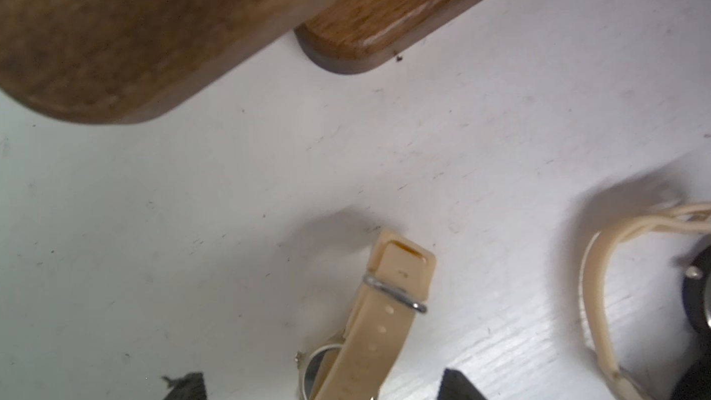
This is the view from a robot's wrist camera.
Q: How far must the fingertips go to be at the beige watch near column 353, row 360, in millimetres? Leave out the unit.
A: 11
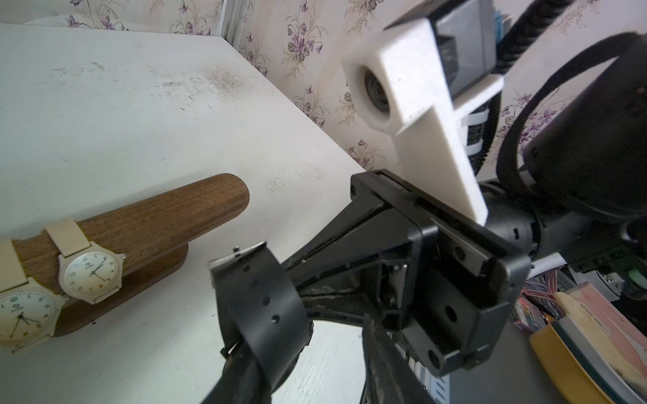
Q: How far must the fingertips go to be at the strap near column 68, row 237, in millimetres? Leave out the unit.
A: 188
